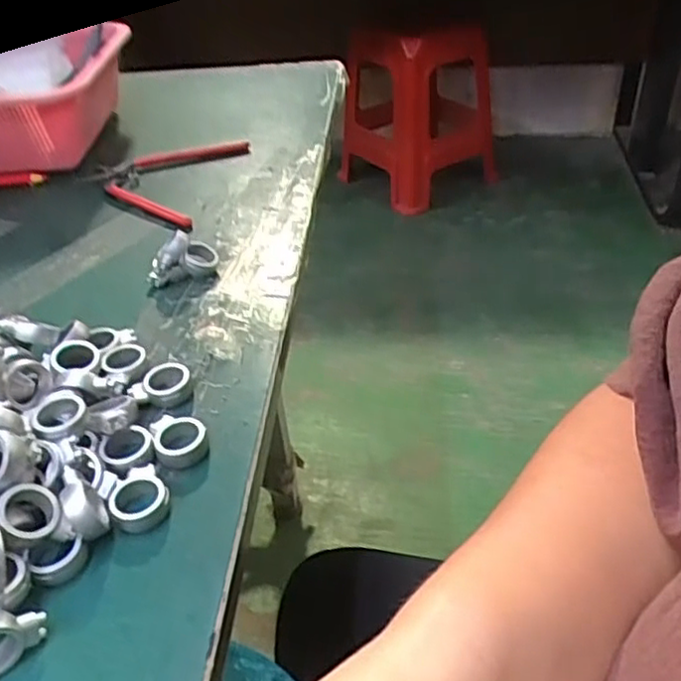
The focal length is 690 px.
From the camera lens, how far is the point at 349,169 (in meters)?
1.89

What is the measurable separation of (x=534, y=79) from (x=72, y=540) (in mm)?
2040

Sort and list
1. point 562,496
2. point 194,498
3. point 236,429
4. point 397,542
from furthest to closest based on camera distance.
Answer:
point 397,542, point 236,429, point 194,498, point 562,496

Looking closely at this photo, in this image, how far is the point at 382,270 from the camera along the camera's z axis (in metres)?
1.69

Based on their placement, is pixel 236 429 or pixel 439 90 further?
pixel 439 90

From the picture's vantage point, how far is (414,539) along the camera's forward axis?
1151 millimetres

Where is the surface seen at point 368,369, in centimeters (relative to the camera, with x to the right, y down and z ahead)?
(6.0, 6.2, 145.8)

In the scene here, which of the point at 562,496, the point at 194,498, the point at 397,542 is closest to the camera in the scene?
the point at 562,496

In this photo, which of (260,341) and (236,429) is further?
(260,341)

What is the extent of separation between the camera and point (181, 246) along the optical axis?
453mm

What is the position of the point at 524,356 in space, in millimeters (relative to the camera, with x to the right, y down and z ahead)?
(402, 36, 1507)

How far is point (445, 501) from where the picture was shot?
1.20 meters

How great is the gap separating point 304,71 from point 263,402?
509 millimetres

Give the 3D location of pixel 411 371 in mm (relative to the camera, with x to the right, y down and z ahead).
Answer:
(149, 66, 1453)

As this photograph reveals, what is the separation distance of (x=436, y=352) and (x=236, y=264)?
106.0cm

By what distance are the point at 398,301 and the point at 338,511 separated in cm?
63.3

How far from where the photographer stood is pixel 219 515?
1.021ft

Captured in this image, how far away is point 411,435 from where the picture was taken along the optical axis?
4.265 ft

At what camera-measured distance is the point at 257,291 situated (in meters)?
0.45

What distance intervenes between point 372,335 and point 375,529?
50.6cm

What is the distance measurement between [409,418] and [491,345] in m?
0.31

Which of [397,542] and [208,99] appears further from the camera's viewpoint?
[397,542]

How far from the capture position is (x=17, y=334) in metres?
0.38
